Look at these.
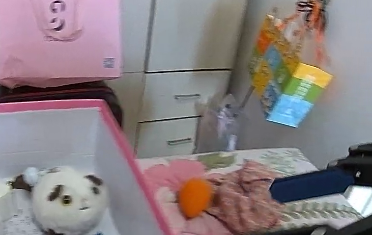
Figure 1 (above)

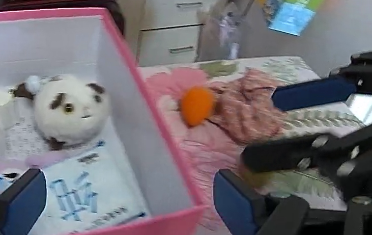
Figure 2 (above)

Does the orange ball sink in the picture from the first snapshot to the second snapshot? no
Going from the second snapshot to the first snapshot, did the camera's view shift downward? no
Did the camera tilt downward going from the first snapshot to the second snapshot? yes
